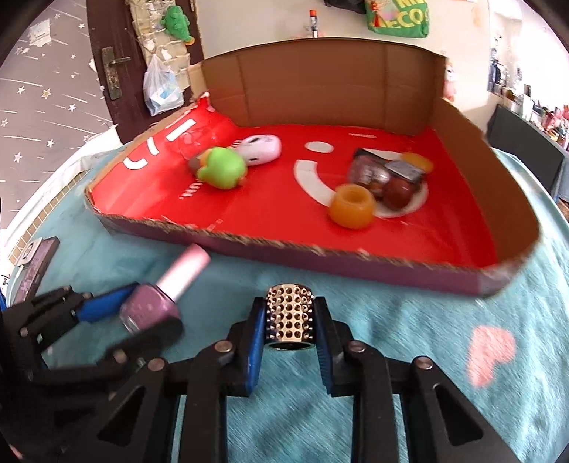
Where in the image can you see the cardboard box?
[362, 262]

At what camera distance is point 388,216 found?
0.169 metres

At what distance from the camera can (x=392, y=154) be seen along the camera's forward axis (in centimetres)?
24.3

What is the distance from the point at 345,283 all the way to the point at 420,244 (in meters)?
0.067

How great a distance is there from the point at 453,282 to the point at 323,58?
0.300 m

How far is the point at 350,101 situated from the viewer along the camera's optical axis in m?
0.273

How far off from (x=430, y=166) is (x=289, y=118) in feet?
0.726

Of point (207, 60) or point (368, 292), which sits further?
point (207, 60)

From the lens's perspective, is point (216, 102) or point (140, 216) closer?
point (140, 216)

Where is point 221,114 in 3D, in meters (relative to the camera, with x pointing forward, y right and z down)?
(0.341, -0.107, -0.201)

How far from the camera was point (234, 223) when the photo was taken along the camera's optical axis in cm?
18.0

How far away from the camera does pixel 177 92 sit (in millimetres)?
836

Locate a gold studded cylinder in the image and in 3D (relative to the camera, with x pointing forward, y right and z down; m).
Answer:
(290, 316), at (0.102, 0.003, 0.040)

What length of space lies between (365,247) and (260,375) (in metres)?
0.107

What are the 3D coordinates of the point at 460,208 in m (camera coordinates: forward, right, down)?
(0.150, 0.149, -0.022)

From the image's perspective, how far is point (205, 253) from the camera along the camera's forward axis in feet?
0.506

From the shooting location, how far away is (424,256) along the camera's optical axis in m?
0.138

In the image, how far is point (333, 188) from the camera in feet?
0.653
